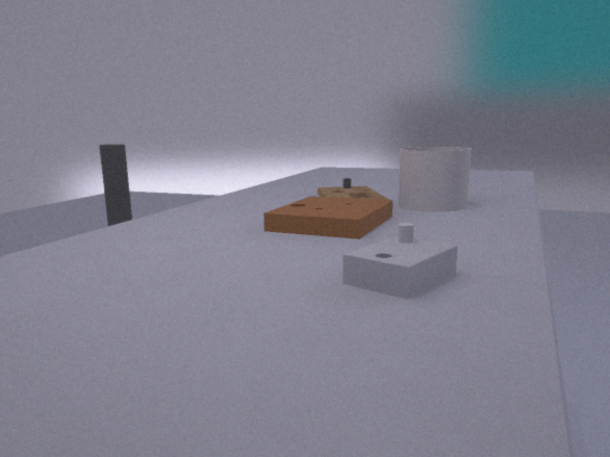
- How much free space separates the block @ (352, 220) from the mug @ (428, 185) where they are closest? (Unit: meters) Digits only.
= 0.055
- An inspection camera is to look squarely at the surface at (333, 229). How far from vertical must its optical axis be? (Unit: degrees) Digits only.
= 90
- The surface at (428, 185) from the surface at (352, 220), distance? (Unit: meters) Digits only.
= 0.193
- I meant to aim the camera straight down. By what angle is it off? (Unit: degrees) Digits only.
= 78
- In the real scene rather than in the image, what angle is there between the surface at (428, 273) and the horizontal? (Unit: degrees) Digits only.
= 90
